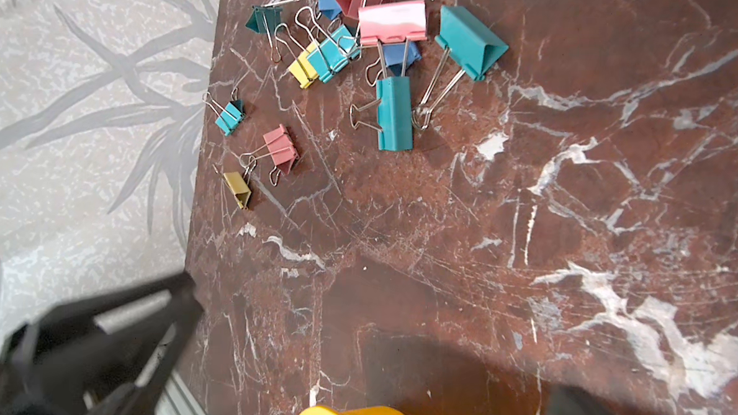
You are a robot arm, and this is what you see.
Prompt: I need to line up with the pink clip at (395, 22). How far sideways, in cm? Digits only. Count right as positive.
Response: 3.4

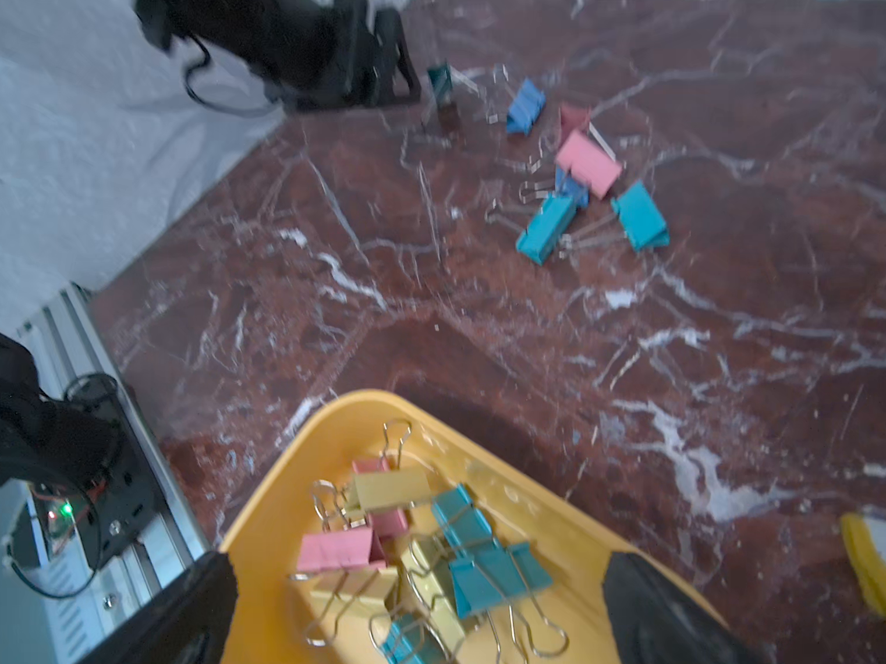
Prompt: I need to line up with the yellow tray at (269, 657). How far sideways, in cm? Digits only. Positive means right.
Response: -8.5

